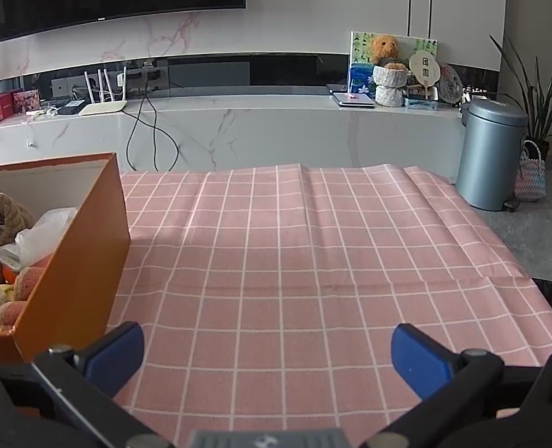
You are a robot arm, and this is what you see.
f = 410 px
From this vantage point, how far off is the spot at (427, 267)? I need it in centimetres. 43.8 centimetres or so.
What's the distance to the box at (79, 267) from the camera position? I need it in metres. That's 0.296 metres.
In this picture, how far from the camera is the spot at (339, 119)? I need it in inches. About 60.3 inches.
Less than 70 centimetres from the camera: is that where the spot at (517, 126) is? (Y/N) N
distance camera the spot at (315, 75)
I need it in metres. 1.698 metres from the camera.
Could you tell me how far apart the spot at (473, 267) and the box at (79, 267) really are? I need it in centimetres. Around 41.1 centimetres.
